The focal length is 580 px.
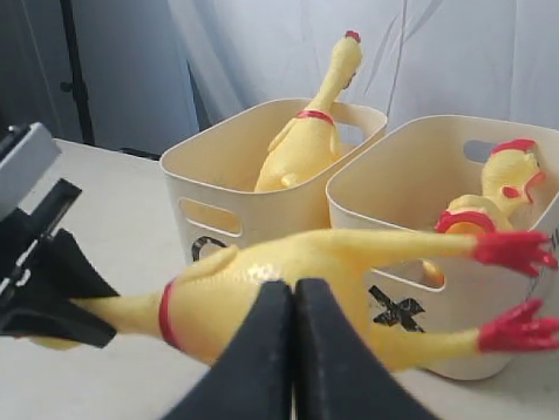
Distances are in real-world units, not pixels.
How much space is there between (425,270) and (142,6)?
966mm

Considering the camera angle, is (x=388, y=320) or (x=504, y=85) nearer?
(x=388, y=320)

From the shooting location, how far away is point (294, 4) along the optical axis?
0.833 metres

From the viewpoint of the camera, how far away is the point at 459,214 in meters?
0.438

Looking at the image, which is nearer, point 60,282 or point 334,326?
point 334,326

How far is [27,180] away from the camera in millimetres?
365

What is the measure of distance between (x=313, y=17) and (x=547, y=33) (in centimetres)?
32.2

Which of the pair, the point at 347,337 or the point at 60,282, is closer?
the point at 347,337

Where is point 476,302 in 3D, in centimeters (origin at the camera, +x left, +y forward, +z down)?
(-14.6, 43.4, 6.8)

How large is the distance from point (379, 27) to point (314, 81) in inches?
5.83

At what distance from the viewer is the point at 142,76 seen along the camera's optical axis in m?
1.306

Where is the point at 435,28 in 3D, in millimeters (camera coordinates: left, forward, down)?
(-199, 718, -230)

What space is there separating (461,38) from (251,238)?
0.391 meters

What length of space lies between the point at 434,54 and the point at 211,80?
1.834 ft

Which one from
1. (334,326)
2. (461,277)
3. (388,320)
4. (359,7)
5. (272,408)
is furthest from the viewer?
(359,7)

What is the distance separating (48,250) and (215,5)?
693mm

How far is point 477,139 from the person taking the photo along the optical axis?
0.621 metres

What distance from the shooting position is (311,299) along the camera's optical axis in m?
0.105

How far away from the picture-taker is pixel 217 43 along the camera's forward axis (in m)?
1.048

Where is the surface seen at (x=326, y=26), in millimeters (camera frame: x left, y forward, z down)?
(-67, 814, -264)

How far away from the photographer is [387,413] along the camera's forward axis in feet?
0.235

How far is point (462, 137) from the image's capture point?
630mm

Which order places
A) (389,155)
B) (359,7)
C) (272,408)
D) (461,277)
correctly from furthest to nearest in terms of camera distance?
(359,7) > (389,155) > (461,277) > (272,408)
